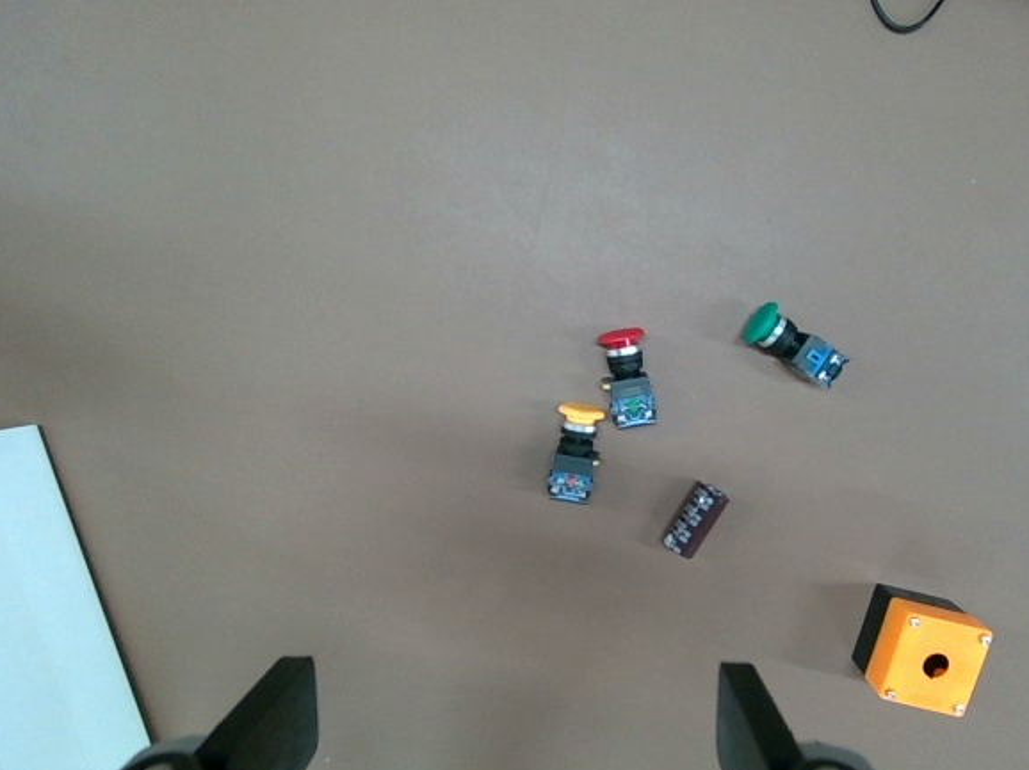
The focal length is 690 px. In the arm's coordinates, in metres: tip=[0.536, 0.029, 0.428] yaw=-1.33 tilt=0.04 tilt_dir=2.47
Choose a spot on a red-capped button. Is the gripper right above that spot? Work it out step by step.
Red-capped button: at (618, 338)
Going straight down, the gripper lands at: (565, 433)
Error right in the picture ≈ 0.044 m
Error up in the picture ≈ 0.077 m
Picture right, in the arm's axes = (cos(yaw), sin(yaw)) = (cos(-1.33), sin(-1.33)) = (0.238, -0.971)
Picture up, in the arm's axes = (-sin(yaw), cos(yaw)) = (0.971, 0.238)
Move = error right · picture right + error up · picture up = 0.044 · (0.238, -0.971) + 0.077 · (0.971, 0.238) = (0.085, -0.024) m
New position = tip + move = (0.536, 0.029) + (0.085, -0.024) = (0.621, 0.005) m
Distance to move = √(0.085² + (-0.024)²) = 0.088 m
Lined up (within 0.02 m)? 0.088 ≥ 0.02, so no
